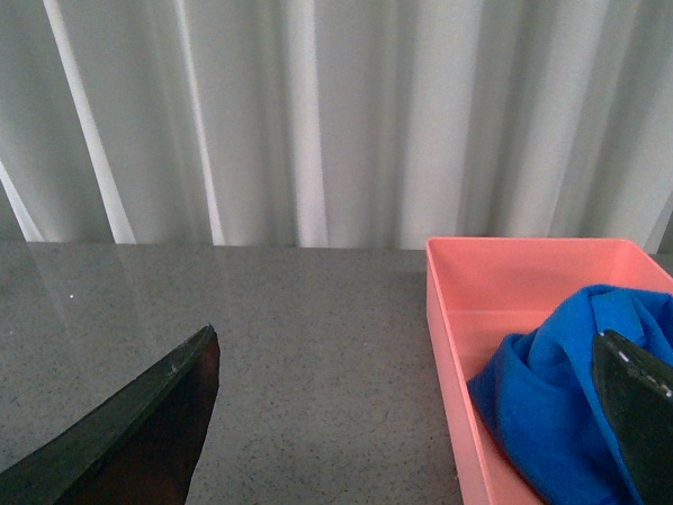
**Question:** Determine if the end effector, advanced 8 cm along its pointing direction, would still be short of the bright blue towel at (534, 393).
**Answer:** yep

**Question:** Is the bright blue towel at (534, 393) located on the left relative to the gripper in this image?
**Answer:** nope

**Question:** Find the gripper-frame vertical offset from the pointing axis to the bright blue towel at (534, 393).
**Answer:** down by 23.2 cm

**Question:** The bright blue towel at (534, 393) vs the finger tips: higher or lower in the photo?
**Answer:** lower

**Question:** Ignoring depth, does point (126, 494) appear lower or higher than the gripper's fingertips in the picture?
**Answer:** lower

